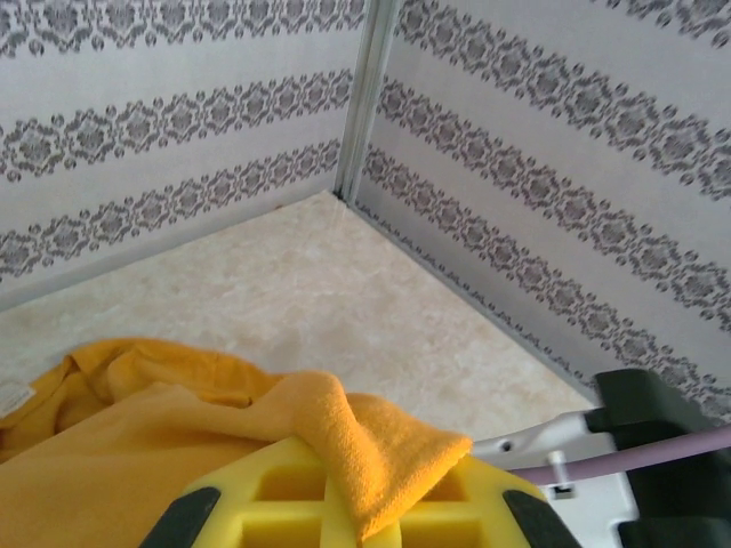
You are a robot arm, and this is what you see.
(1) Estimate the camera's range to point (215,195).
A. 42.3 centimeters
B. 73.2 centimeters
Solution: B
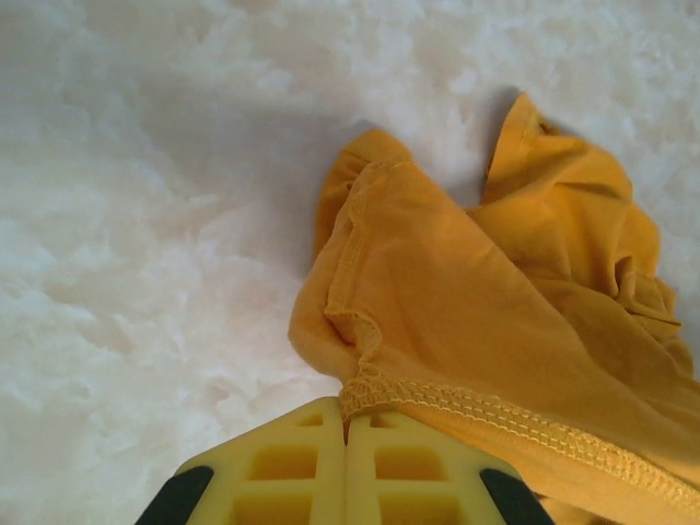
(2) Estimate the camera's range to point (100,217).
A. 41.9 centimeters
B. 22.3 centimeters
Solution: B
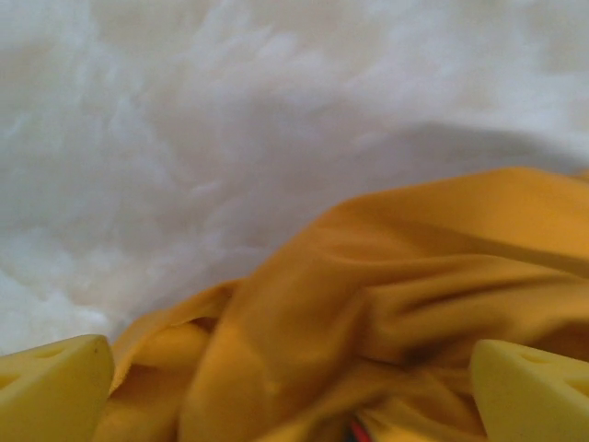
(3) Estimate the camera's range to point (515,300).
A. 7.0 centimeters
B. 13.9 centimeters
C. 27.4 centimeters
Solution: B
